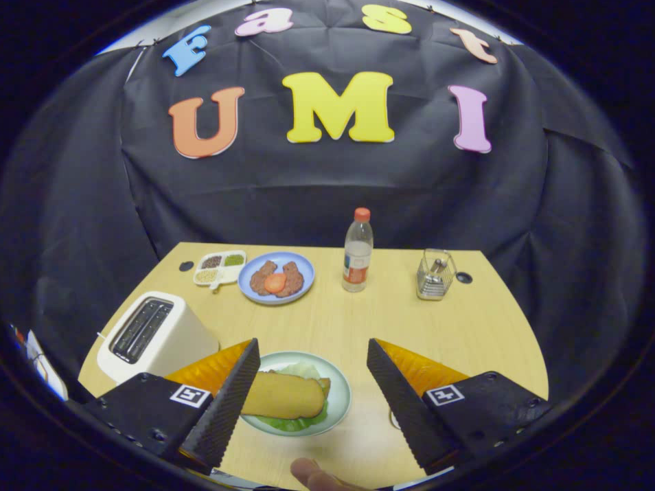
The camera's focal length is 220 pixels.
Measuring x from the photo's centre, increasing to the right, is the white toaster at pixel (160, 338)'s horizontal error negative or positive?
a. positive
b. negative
b.
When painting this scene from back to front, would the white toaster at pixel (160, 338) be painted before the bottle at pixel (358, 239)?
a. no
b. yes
a.
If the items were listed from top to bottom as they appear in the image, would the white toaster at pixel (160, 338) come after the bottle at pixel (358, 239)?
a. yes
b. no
a.
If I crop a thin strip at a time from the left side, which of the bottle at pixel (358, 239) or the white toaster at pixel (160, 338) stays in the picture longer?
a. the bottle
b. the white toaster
a.
